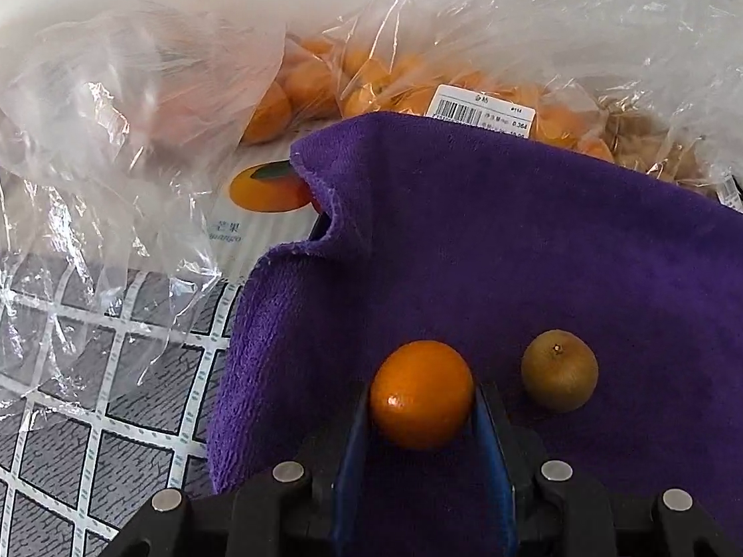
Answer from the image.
will need to grip the orange at (421, 394), how wide is it
Answer:
~2.9 centimetres
How far into the scene is the orange at (421, 394), counting from the camera?
Answer:
~10.6 centimetres
